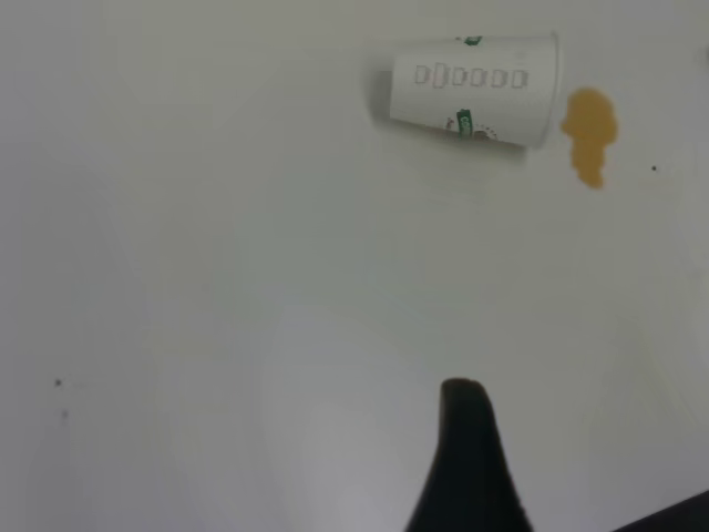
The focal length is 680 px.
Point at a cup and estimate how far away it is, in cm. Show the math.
Position in the image: (479, 88)
Endpoints: (475, 37), (475, 139)
Size in the image = 139 - 37 = 102 px
Physical size ≈ 7.1 cm
Distance from the camera = focal length * physical size / size in the image = 680 * 7.1 / 102 = 47.3 cm
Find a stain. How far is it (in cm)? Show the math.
Position in the image: (589, 124)
Endpoints: (562, 130), (612, 143)
Size in the image = sqrt((612 - 562)^2 + (143 - 130)^2) = 52 px
Physical size ≈ 4.3 cm
Distance from the camera = focal length * physical size / size in the image = 680 * 4.3 / 52 = 56.2 cm
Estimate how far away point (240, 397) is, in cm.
45.5
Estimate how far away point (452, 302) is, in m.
0.503
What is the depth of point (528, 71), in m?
0.466
